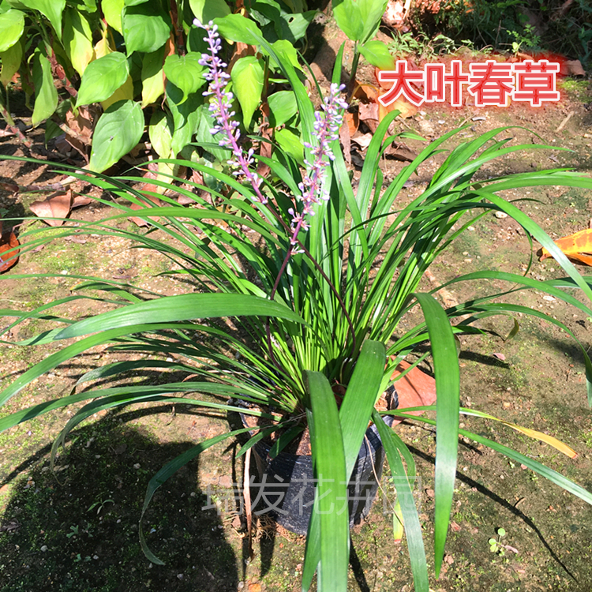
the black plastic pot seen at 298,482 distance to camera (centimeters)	86.9
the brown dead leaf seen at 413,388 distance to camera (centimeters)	107.8
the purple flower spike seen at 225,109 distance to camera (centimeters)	67.8
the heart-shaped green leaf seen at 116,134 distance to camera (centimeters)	130.7
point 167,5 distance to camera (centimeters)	121.1
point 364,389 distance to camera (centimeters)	64.9
